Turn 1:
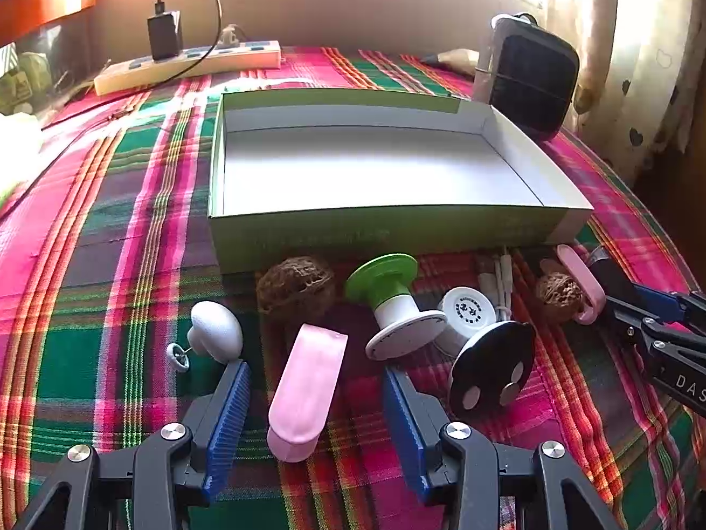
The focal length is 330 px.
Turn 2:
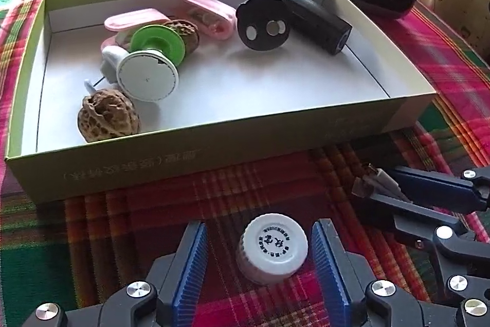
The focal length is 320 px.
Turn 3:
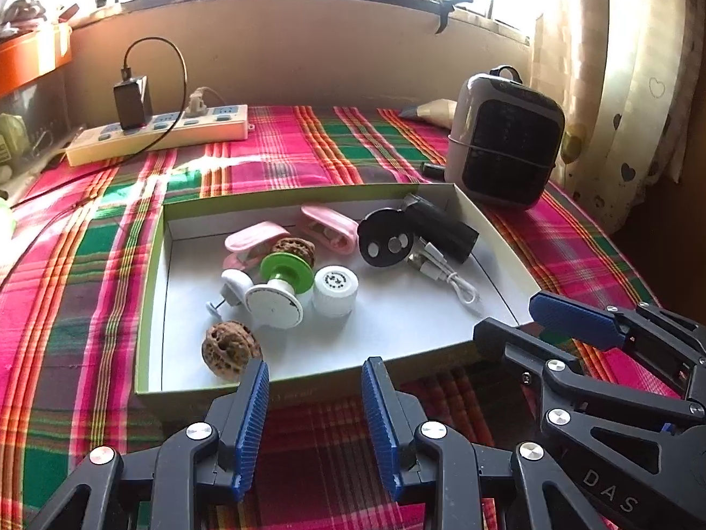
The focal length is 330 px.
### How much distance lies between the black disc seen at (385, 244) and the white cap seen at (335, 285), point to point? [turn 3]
roughly 2.3in

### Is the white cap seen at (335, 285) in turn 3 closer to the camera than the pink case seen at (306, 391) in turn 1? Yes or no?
no

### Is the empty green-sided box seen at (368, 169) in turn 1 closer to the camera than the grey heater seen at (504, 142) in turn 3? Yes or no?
yes

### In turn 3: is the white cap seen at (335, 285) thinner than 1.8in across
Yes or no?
yes

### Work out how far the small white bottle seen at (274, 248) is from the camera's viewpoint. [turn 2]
roughly 4.7in

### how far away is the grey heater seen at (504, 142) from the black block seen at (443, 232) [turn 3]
roughly 5.0in

